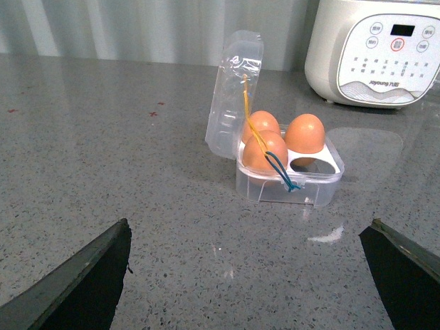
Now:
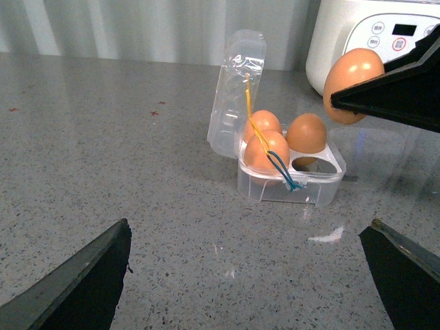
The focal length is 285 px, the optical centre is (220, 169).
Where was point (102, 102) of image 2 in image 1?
[101, 103]
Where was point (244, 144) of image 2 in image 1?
[242, 144]
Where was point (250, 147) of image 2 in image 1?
[249, 148]
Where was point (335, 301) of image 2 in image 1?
[333, 302]
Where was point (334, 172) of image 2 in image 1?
[333, 172]
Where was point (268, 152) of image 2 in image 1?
[266, 153]
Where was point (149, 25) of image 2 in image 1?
[148, 26]
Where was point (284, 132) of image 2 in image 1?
[282, 132]
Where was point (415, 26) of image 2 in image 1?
[413, 27]
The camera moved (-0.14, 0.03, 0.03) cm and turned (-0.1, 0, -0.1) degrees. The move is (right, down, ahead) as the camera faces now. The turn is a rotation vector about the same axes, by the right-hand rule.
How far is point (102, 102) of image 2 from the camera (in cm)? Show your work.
Same point in image 1: (101, 103)
Lens distortion: small
Corrected for the turn = (101, 103) rotated by (0.1, 0, 0.1) degrees = (101, 102)
Parallax in x = 101 - 102 = -1 px, too small to triangulate
Depth by eye ≈ 46.7 cm
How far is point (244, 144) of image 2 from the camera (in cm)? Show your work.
Same point in image 1: (242, 144)
Lens distortion: small
Corrected for the turn = (242, 144) rotated by (0.1, 0, 0.1) degrees = (242, 144)
Parallax in x = 242 - 244 = -2 px, too small to triangulate
Depth by eye ≈ 27.6 cm
